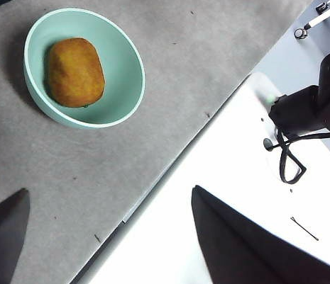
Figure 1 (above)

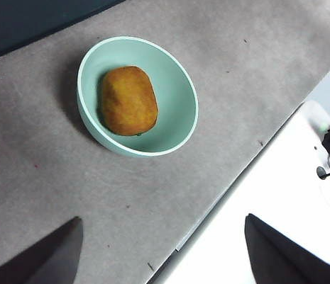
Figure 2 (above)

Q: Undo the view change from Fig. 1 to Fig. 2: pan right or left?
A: Right.
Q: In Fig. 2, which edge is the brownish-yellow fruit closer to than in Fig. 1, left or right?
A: Right.
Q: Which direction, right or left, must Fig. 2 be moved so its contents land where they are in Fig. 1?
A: Left.
